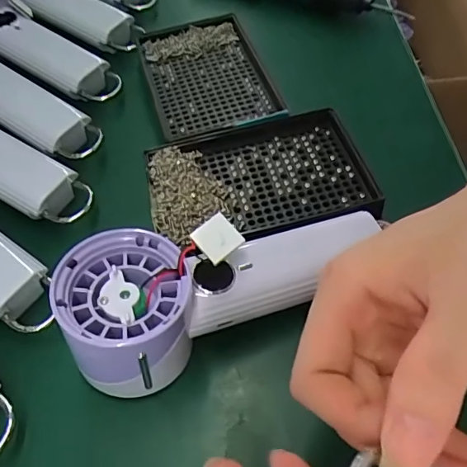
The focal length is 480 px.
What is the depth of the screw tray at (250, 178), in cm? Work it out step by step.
Endpoints: (150, 212), (372, 176)
Physical span ~ 14.4 cm
Span in pixels = sqrt((372 - 150)**2 + (212 - 176)**2) = 225 px
Depth = focal length * physical span / span in pixels = 480 * 14.4 / 225 = 30.7 cm
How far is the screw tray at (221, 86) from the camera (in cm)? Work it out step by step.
Endpoints: (150, 91), (258, 61)
Physical span ~ 8.7 cm
Span in pixels = sqrt((258 - 150)**2 + (91 - 61)**2) = 112 px
Depth = focal length * physical span / span in pixels = 480 * 8.7 / 112 = 37.3 cm
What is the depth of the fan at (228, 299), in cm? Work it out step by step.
Endpoints: (87, 382), (367, 212)
Physical span ~ 16.5 cm
Span in pixels = sqrt((367 - 87)**2 + (382 - 212)**2) = 328 px
Depth = focal length * physical span / span in pixels = 480 * 16.5 / 328 = 24.1 cm
